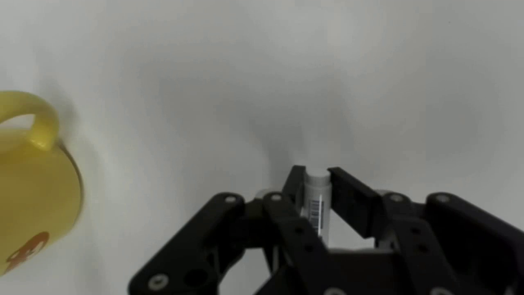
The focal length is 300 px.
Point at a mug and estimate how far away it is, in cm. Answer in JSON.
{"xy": [41, 191], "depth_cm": 17.4}
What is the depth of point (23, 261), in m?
0.17
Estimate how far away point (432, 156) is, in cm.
19.4
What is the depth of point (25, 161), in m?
0.17
